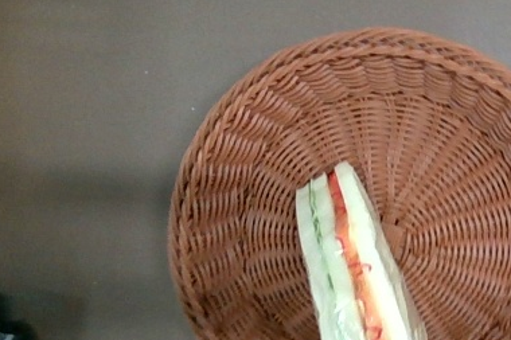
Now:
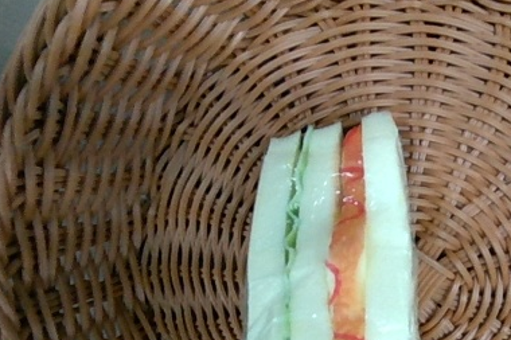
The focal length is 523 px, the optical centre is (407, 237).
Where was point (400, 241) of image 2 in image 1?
[364, 217]
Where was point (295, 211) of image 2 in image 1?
[316, 219]
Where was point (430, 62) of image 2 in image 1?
[360, 129]
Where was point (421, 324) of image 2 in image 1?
[399, 260]
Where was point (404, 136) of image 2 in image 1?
[358, 168]
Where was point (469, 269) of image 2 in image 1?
[413, 224]
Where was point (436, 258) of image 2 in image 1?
[394, 224]
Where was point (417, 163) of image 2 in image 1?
[369, 179]
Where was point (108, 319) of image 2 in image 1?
[240, 306]
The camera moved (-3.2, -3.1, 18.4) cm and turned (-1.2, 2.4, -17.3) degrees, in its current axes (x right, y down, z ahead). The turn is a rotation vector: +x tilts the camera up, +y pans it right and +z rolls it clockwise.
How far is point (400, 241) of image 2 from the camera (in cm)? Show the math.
Same point in image 1: (364, 217)
Lens distortion: small
Without the rotation = (364, 217) rotated by (1.2, -2.4, 17.3) degrees = (352, 191)
Shift in y = 191 − 241 = -50 px
Pixels from centre = 191 − 237 = -46 px
Depth = (focal length × move down − pixels from centre × move ahead) / shift = (523 × (-3.1) − (-46) × 18.4) / (-50) = (-1621.3 − (-846.4)) / (-50) = -774.9 / (-50) = 15.5 cm
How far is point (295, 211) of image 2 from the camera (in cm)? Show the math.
Same point in image 1: (316, 219)
Lens distortion: small
Without the rotation = (316, 219) rotated by (1.2, -2.4, 17.3) degrees = (305, 178)
Shift in y = 178 − 211 = -33 px
Pixels from centre = 178 − 237 = -59 px
Depth = (focal length × move down − pixels from centre × move ahead) / shift = (523 × (-3.1) − (-59) × 18.4) / (-33) = (-1621.3 − (-1085.6)) / (-33) = -535.7 / (-33) = 16.2 cm
